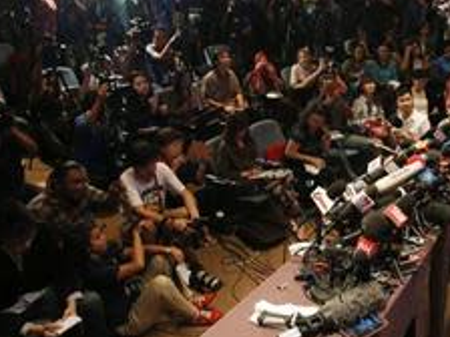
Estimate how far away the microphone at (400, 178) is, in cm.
241.0
